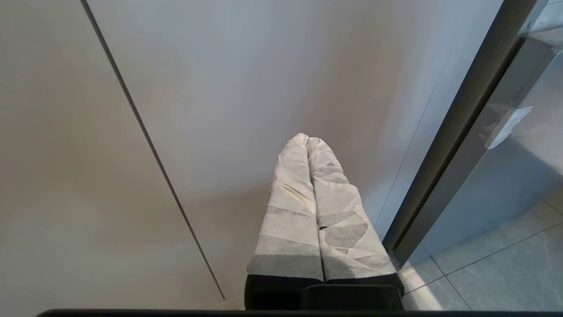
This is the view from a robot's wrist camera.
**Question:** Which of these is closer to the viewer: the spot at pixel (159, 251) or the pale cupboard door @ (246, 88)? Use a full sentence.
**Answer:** Of the spot at pixel (159, 251) and the pale cupboard door @ (246, 88), the camera is closer to the pale cupboard door @ (246, 88).

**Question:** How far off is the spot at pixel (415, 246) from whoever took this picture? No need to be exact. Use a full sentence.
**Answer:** In camera coordinates, the spot at pixel (415, 246) has a depth of 95 cm.

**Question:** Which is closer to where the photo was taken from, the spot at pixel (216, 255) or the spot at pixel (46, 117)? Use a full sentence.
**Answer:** Out of the spot at pixel (216, 255) and the spot at pixel (46, 117), closest to the camera is the spot at pixel (46, 117).

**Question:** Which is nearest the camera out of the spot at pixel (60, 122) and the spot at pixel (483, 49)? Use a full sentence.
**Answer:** Looking at the spot at pixel (60, 122) and the spot at pixel (483, 49), the camera sits closer to the spot at pixel (60, 122).

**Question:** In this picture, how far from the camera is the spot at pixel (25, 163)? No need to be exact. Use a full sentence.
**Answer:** From where the picture was taken, the spot at pixel (25, 163) is about 32 cm away.

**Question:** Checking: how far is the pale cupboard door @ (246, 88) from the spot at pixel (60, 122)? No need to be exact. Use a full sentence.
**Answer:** The spot at pixel (60, 122) lies at a distance from the pale cupboard door @ (246, 88) of about 21 cm.

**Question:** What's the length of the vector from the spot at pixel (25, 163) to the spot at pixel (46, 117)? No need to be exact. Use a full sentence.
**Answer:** The direct distance between the spot at pixel (25, 163) and the spot at pixel (46, 117) works out to 7 cm.

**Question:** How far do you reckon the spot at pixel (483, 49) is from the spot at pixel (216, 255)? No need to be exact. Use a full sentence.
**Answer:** The Euclidean distance from the spot at pixel (483, 49) to the spot at pixel (216, 255) measures 67 cm.

